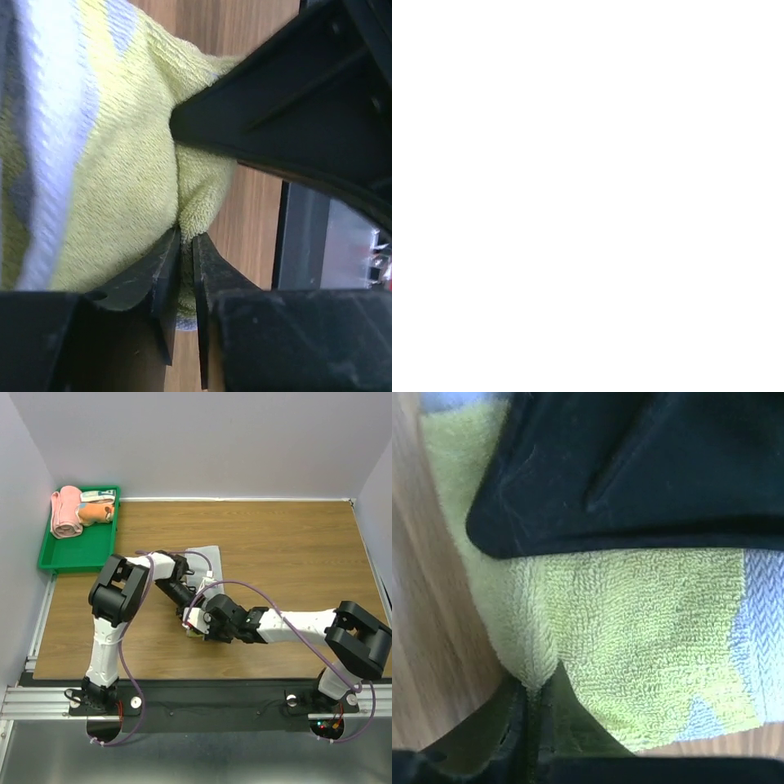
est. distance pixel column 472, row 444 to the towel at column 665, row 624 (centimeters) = 8.0
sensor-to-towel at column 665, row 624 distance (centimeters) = 14.7
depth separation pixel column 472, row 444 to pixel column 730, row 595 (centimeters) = 2.5
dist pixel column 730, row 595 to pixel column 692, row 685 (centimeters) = 3.3
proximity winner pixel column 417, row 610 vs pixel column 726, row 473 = pixel column 726, row 473
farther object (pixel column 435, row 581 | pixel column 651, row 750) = pixel column 651, row 750
